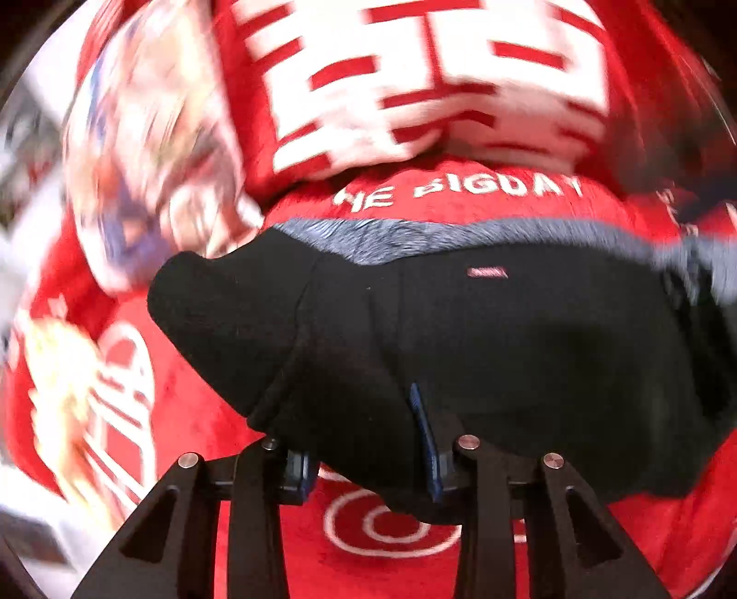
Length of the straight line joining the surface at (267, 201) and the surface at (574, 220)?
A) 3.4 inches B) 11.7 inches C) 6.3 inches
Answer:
B)
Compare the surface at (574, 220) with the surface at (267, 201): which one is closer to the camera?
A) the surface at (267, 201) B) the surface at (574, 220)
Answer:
B)
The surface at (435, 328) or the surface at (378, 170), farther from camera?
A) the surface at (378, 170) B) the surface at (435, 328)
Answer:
A)
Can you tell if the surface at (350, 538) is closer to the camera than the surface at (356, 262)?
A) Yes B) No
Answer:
A)
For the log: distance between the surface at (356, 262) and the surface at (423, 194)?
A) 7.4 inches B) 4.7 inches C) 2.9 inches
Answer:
B)
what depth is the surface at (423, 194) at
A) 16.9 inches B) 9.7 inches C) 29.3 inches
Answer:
B)
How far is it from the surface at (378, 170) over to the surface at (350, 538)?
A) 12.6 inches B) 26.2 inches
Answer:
A)
